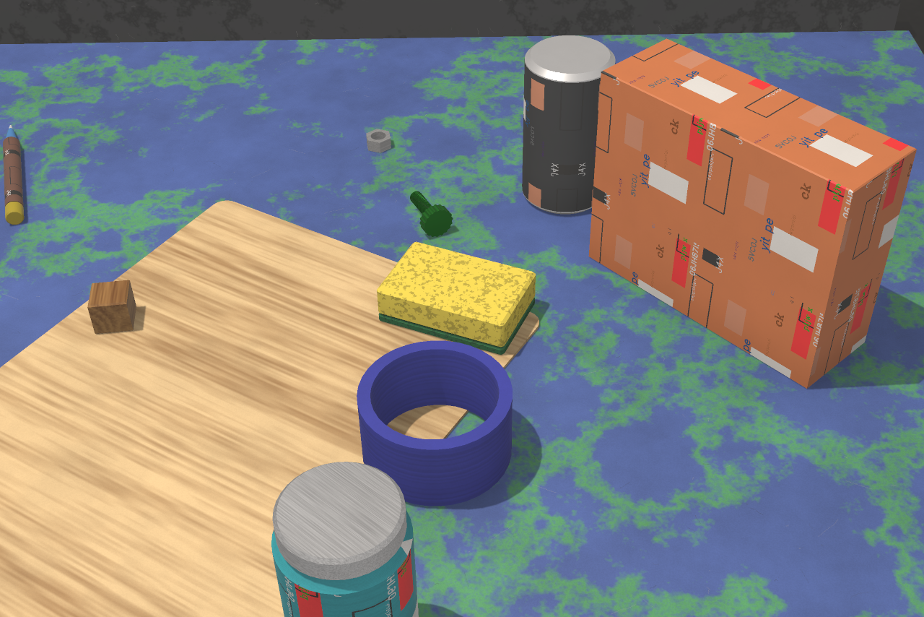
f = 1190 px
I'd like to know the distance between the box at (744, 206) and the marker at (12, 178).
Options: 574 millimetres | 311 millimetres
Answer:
574 millimetres
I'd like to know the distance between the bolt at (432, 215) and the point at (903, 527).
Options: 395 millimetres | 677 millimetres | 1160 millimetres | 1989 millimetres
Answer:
395 millimetres
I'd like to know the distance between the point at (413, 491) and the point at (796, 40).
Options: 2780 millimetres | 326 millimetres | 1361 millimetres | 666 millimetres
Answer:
666 millimetres
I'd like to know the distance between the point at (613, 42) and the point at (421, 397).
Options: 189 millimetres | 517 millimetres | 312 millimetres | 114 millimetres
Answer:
517 millimetres
